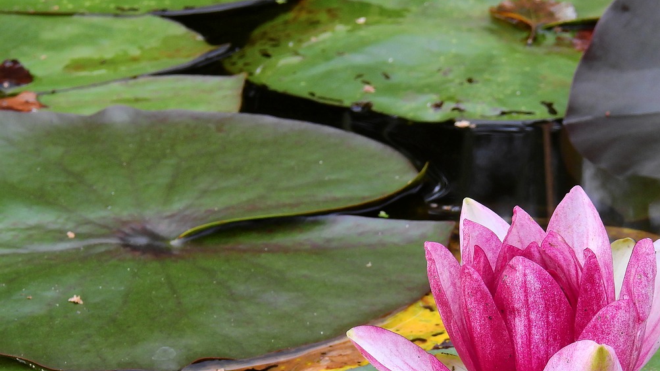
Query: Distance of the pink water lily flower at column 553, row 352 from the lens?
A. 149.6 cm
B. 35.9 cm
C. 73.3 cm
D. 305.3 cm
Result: B.
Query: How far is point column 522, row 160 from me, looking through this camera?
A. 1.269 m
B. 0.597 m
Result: B.
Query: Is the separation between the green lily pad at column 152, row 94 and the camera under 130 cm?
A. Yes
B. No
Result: A.
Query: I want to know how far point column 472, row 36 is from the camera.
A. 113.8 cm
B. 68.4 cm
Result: B.
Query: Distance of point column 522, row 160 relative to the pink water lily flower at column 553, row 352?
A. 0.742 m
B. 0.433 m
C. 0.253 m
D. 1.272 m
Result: C.
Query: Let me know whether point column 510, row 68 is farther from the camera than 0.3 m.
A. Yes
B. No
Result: A.
